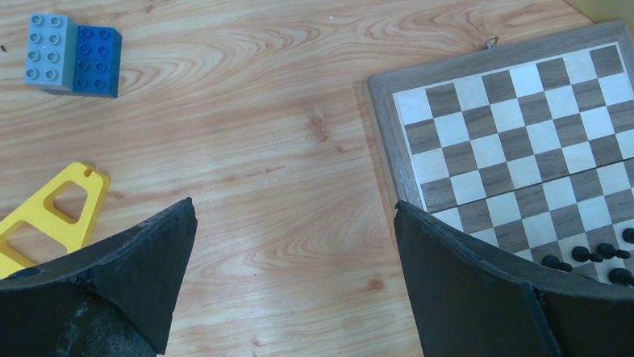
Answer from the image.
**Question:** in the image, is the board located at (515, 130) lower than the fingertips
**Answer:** no

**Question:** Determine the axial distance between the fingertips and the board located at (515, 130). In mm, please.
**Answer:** 166 mm

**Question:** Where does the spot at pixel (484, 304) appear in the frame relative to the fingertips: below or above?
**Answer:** below

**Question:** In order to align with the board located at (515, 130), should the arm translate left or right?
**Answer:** right

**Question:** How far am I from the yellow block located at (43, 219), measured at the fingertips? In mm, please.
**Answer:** 287 mm

